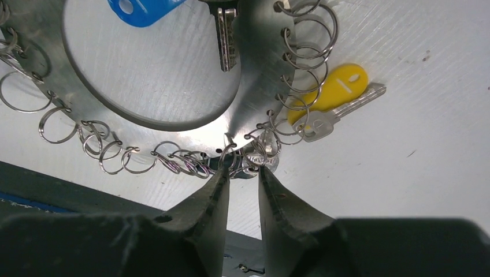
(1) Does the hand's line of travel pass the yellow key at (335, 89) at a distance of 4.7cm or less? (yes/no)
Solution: No
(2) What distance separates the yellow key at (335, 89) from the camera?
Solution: The distance from the camera to the yellow key at (335, 89) is 13.3cm.
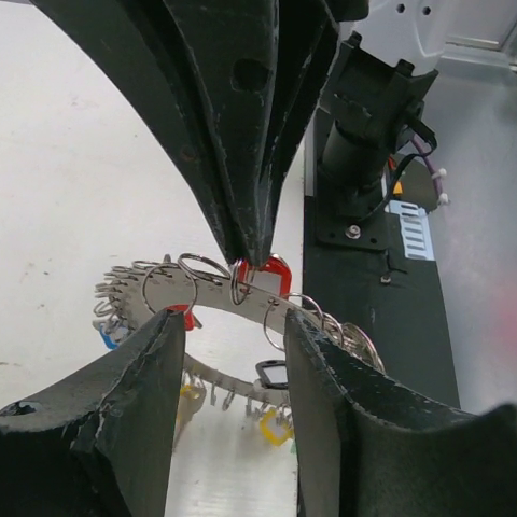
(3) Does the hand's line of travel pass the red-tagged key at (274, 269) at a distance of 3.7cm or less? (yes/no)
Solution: Yes
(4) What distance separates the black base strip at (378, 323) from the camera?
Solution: The distance from the camera to the black base strip at (378, 323) is 39.8cm.
